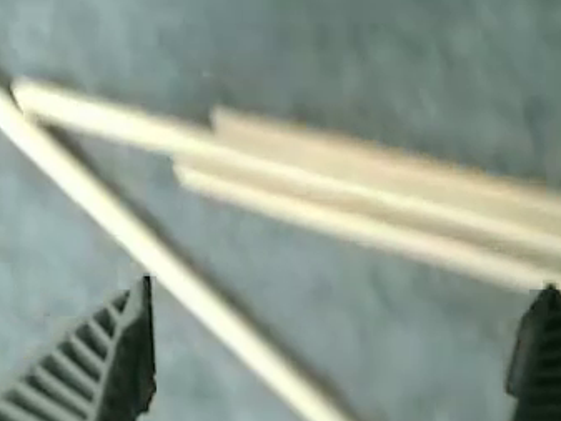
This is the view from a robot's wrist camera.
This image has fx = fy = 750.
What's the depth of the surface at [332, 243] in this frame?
Roughly 16.9 centimeters from the viewpoint.
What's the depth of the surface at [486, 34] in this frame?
Roughly 16.0 centimeters from the viewpoint.
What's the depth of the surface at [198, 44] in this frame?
Roughly 15.7 centimeters from the viewpoint.
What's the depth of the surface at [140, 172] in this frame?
Roughly 16.3 centimeters from the viewpoint.
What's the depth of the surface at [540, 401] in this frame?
Roughly 9.8 centimeters from the viewpoint.
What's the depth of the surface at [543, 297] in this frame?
Roughly 11.9 centimeters from the viewpoint.
